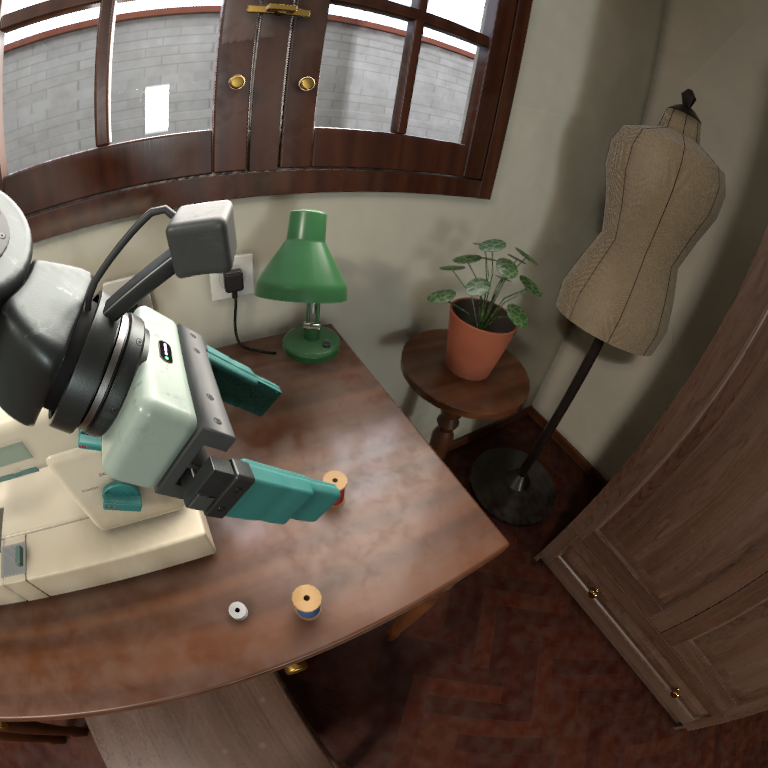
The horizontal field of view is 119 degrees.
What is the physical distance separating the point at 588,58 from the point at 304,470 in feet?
4.065

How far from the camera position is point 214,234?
0.115 meters

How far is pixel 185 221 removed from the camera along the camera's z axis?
0.111 meters

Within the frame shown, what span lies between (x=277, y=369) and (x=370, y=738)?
1.027 meters

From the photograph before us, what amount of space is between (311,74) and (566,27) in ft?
2.343

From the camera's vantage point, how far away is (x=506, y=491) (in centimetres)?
138.1

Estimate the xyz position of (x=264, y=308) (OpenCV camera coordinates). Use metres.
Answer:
(-0.243, -0.153, 0.711)

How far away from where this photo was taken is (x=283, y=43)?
384 millimetres

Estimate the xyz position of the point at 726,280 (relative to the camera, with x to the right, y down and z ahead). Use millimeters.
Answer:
(1158, -350, 828)

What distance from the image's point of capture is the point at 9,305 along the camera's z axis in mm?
82

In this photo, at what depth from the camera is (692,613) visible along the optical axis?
0.618 meters

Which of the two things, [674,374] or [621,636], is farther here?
[674,374]

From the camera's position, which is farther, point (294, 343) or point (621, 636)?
point (621, 636)

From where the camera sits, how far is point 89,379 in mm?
114

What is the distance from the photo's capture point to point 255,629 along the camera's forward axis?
1.068ft

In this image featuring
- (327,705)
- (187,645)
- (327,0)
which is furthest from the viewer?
(327,705)

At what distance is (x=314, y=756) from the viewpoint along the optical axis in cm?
38.5

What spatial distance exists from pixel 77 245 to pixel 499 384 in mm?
890

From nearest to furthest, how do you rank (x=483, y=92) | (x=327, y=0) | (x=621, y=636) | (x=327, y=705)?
(x=327, y=0), (x=483, y=92), (x=327, y=705), (x=621, y=636)

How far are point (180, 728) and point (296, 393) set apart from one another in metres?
0.668

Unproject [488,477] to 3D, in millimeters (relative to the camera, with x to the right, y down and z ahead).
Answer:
(428, 383, 1437)

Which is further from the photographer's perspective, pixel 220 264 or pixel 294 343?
pixel 294 343

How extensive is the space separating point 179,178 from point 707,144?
4.995 ft
